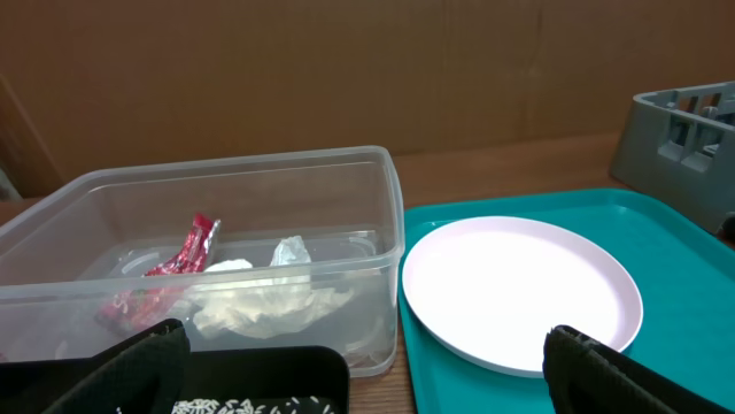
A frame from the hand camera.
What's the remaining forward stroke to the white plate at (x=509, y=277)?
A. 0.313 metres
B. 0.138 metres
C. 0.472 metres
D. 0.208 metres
D
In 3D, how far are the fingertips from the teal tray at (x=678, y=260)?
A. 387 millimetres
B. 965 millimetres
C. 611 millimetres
A
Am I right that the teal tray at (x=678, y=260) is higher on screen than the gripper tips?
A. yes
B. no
A
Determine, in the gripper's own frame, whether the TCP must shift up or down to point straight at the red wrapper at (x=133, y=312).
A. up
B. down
B
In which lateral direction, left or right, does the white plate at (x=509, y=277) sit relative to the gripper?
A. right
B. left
A
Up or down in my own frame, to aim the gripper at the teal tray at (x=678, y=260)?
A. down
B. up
A
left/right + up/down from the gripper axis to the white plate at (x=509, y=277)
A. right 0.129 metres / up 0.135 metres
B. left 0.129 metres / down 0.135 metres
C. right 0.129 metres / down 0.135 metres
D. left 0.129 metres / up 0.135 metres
C
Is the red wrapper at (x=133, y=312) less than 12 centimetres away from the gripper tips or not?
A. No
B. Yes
A
